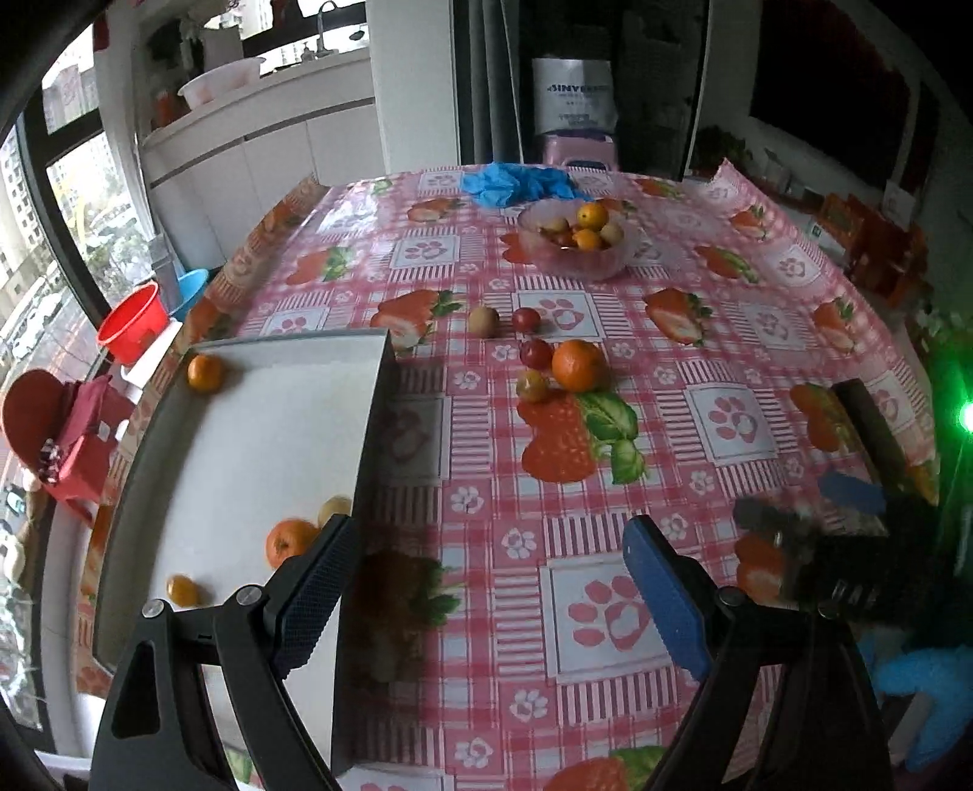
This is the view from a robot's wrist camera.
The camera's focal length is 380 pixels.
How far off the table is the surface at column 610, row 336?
0 millimeters
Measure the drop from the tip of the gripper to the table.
86 millimeters
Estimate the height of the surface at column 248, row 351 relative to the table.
25 millimeters
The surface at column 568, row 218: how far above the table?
31 millimeters
